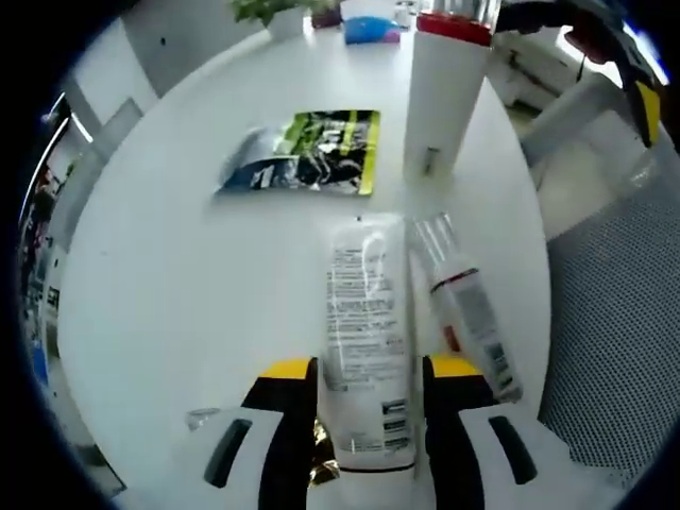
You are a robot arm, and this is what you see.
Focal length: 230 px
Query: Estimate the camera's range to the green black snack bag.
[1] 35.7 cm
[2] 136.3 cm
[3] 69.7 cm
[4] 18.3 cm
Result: 4
